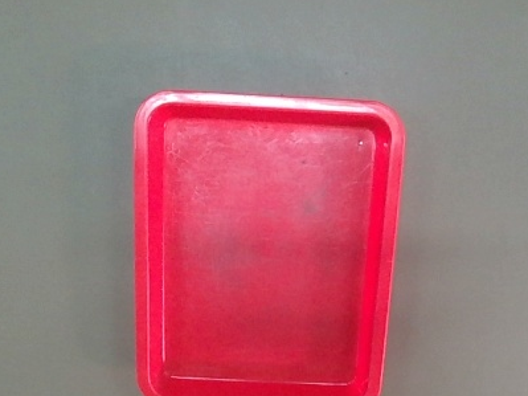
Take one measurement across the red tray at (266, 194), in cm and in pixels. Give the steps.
Actual size ≈ 26.3 cm
Edge pixels: (136, 248), (393, 259)
Apparent size = √((393 − 136)² + (259 − 248)²) = 257 px
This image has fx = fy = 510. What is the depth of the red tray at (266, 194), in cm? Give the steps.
Depth = focal length × actual size / apparent size = 510 × 26.3 / 257 = 52.2 cm
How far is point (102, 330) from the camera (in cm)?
57.2
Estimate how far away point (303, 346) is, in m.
0.57
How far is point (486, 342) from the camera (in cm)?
57.9
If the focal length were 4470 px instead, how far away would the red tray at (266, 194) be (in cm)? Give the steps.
Depth = focal length × actual size / apparent size = 4470 × 26.3 / 257 = 457.4 cm
